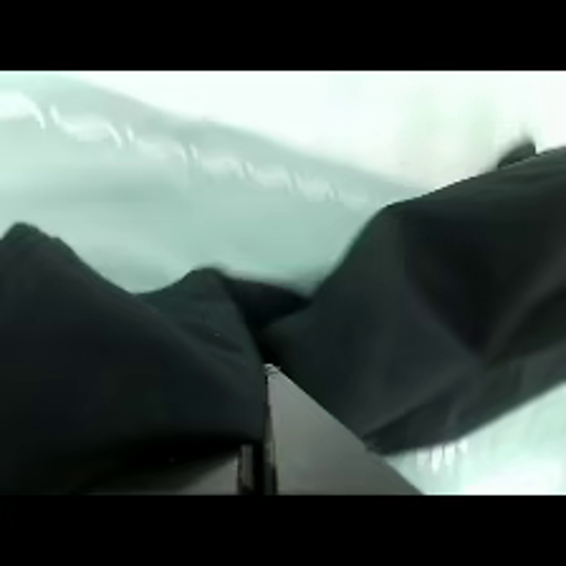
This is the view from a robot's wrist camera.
**Question:** What distance is there between the spot at pixel column 332, row 127 and the spot at pixel column 132, row 104? In centimeters, please. Round it.
**Answer:** 13 centimeters

**Question:** In this photo, does the spot at pixel column 160, row 97 lie less than 49 centimeters from the point the shot was taken from?
**Answer:** yes

**Question:** How far does the camera sit from the spot at pixel column 132, row 104? In centimeters, please. Round it.
**Answer:** 27 centimeters

**Question:** Which is at less depth: the spot at pixel column 493, row 162 or the spot at pixel column 175, row 205?
**Answer:** the spot at pixel column 175, row 205

**Question:** The spot at pixel column 352, row 173 or the spot at pixel column 61, row 165, farther from camera?
**Answer:** the spot at pixel column 352, row 173

**Question:** Checking: how far is the spot at pixel column 332, row 127 from my camera right now? In centimeters, please. Round it.
**Answer:** 35 centimeters

